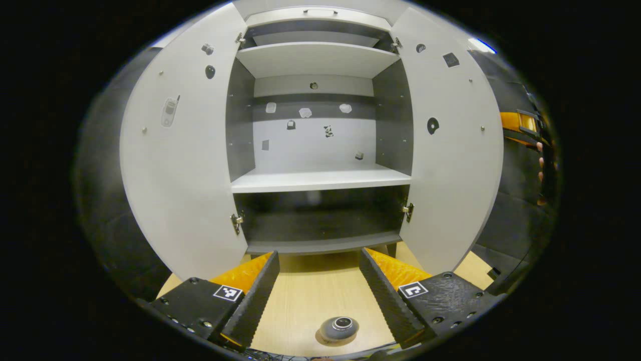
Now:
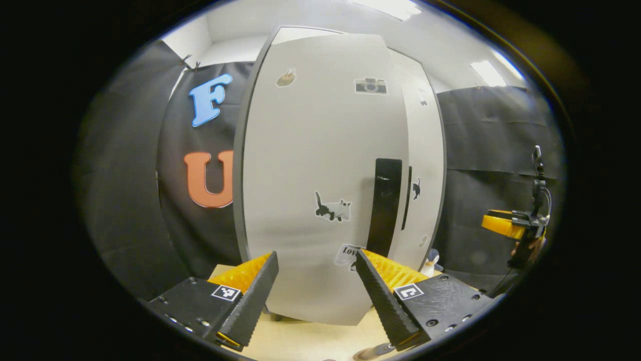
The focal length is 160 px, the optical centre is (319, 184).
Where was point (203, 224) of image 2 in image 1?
hidden
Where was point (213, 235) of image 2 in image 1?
hidden
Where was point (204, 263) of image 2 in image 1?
hidden
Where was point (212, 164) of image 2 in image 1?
hidden
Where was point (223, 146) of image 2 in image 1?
hidden
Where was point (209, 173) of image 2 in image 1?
hidden
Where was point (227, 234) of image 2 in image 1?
hidden
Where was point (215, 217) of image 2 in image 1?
hidden
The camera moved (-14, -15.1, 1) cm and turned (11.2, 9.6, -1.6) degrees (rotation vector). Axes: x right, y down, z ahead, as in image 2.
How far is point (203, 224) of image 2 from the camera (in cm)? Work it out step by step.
In image 1: hidden, so can't triangulate
Depth ≈ 68.9 cm
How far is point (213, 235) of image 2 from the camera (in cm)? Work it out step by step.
In image 1: hidden, so can't triangulate
Depth ≈ 71.4 cm
